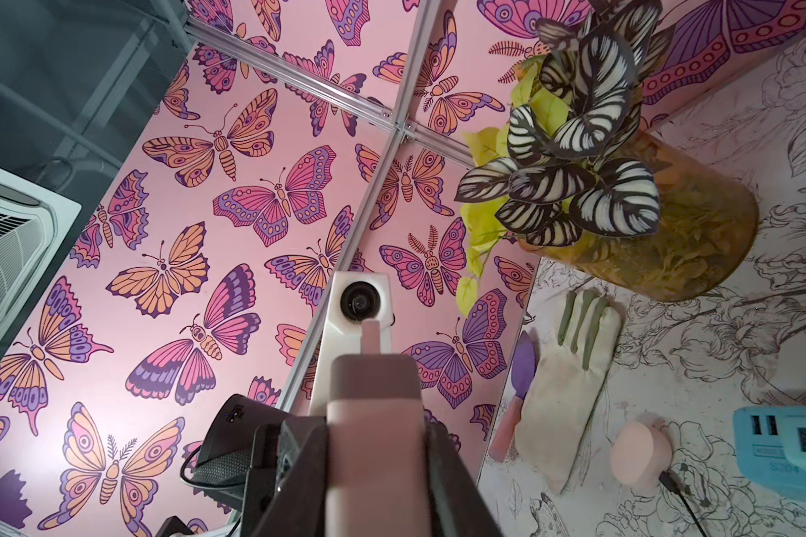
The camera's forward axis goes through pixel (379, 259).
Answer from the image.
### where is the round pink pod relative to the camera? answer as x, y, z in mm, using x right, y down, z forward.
(257, 175, 329)

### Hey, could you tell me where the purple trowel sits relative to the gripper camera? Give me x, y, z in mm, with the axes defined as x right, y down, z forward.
(262, 174, 602)

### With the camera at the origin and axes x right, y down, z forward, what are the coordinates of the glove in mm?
(297, 90, 484)

